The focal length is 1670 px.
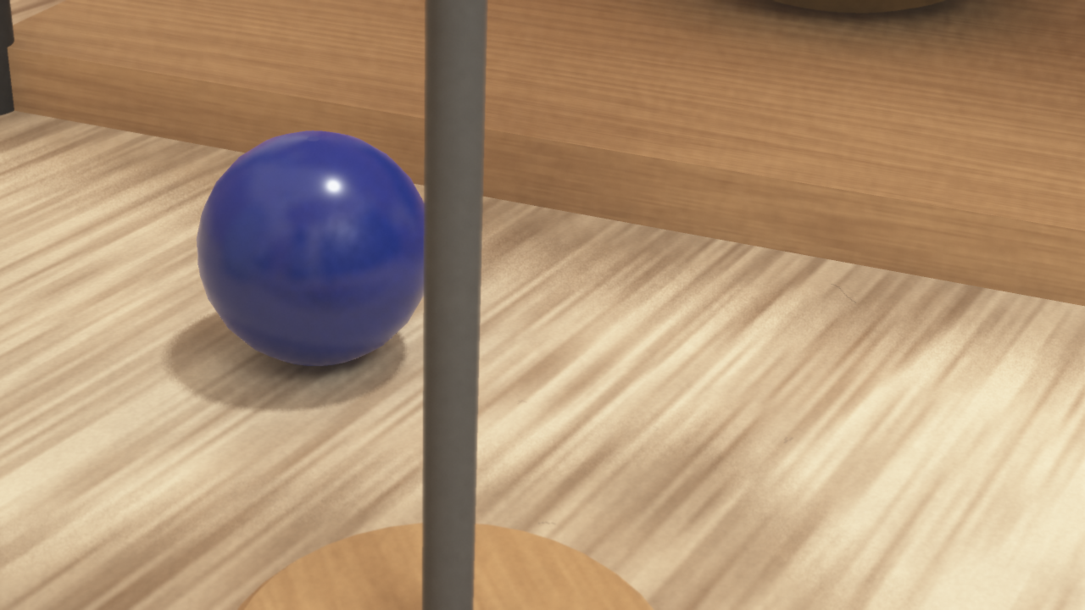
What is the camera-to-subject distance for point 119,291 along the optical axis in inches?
12.22

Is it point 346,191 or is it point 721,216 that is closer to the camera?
point 346,191

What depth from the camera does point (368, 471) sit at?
260mm

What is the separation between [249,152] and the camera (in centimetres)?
27.7

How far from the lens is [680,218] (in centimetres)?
34.1

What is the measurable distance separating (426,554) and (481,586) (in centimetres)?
2.2

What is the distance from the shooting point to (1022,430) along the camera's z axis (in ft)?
0.91

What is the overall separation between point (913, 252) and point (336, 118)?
0.410ft

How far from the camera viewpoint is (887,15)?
0.43 metres

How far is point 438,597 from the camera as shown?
0.20m

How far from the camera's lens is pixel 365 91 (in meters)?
0.36

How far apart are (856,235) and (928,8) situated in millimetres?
130

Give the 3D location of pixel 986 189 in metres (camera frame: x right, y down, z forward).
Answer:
(0.088, -0.023, 0.329)

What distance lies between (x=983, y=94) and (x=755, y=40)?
5.8 cm

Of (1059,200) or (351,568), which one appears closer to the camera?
(351,568)

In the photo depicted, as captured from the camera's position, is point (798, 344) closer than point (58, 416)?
No

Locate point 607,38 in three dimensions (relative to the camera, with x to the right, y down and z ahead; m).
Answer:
(0.016, -0.064, 0.403)
